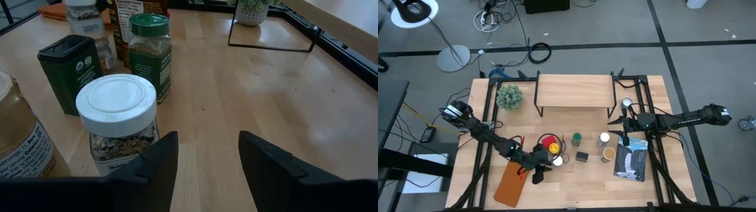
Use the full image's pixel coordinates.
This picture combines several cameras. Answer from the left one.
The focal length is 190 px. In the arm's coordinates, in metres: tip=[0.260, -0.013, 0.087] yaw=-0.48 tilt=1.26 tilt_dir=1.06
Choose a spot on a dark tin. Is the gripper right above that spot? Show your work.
Dark tin: at (66, 70)
Going straight down, the gripper lands at: (192, 210)
Error right in the picture ≈ -0.138 m
Error up in the picture ≈ 0.105 m
Picture right, in the arm's axes = (cos(yaw), sin(yaw)) = (cos(-0.48), sin(-0.48)) = (0.887, -0.462)
Picture up, in the arm's axes = (-sin(yaw), cos(yaw)) = (0.462, 0.887)
Move = error right × picture right + error up × picture up = -0.138 × (0.887, -0.462) + 0.105 × (0.462, 0.887) = (-0.074, 0.157) m
New position = tip + move = (0.260, -0.013) + (-0.074, 0.157) = (0.186, 0.144) m
Length of the move = √((-0.074)² + 0.157²) = 0.174 m
Lined up (within 0.02 m)? 0.174 ≥ 0.02, so no
